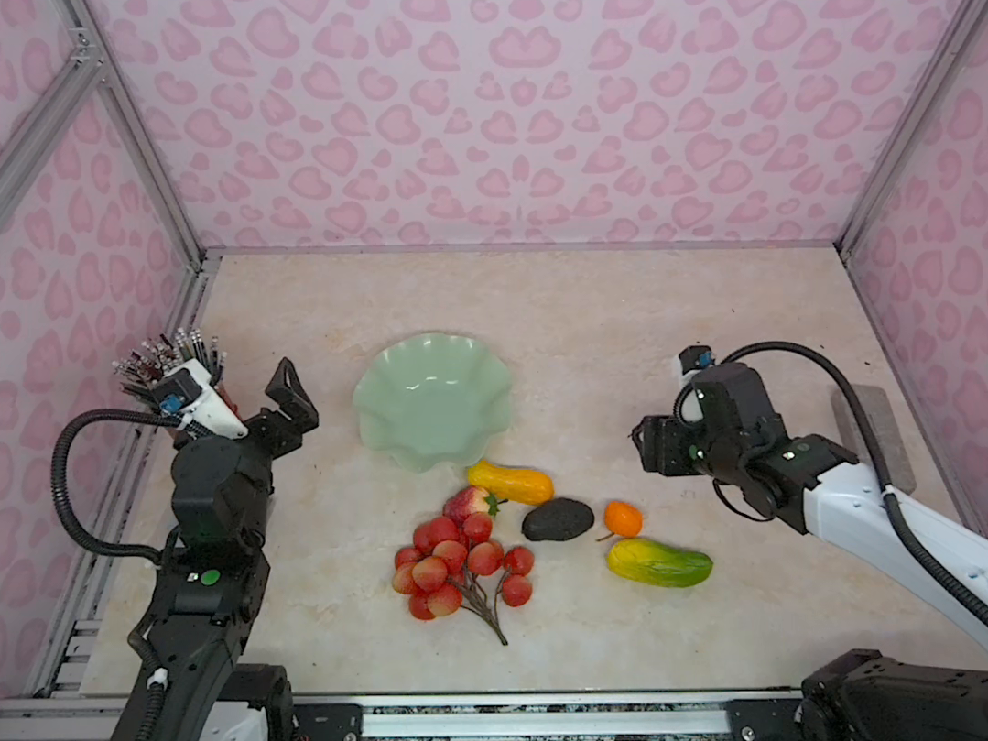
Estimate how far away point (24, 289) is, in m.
0.845
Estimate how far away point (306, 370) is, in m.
1.082
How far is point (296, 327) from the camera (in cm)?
113.8
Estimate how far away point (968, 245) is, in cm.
98.2
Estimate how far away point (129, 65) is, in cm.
99.1
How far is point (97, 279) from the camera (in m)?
0.998
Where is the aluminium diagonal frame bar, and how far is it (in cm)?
(74, 78), 89.3 cm
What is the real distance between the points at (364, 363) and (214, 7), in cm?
54.5
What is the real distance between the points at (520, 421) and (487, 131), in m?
0.459
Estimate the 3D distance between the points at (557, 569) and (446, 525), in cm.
15.5
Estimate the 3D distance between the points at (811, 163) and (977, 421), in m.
0.462
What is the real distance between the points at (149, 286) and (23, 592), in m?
0.490
